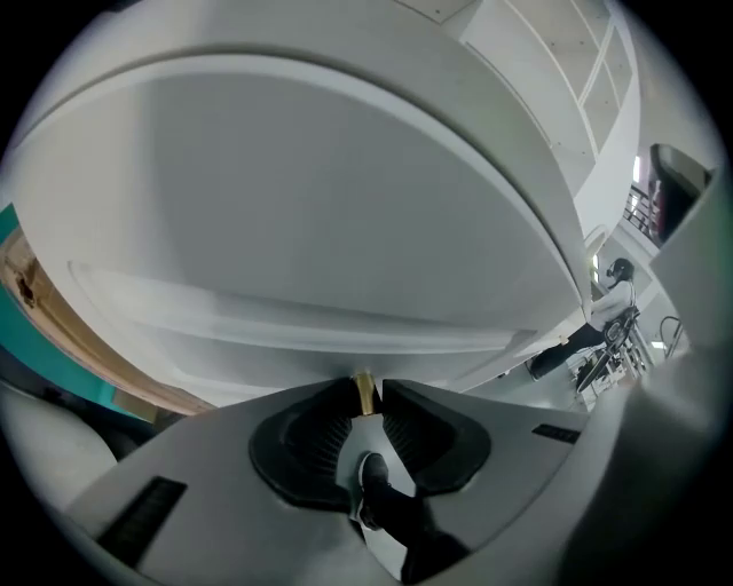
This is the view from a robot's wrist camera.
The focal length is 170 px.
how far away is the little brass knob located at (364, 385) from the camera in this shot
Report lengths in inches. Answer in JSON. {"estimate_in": 3.8}
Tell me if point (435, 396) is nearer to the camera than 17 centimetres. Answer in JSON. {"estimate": true}
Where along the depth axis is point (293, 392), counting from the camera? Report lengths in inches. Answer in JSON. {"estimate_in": 3.0}
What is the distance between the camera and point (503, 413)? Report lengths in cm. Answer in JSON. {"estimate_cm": 4.9}
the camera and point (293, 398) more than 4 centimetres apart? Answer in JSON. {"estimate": true}
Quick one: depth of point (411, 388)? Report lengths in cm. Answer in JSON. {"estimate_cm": 8.4}
